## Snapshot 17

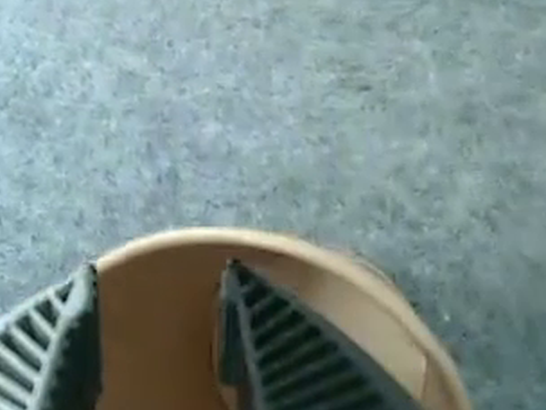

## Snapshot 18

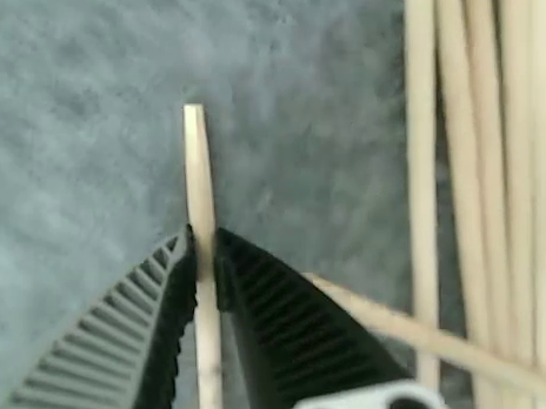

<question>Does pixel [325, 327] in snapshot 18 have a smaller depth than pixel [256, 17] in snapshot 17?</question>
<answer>Yes</answer>
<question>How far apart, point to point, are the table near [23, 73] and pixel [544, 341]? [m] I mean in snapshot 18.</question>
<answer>Approximately 0.137 m</answer>
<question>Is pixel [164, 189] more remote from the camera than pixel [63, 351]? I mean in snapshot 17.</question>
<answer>Yes</answer>
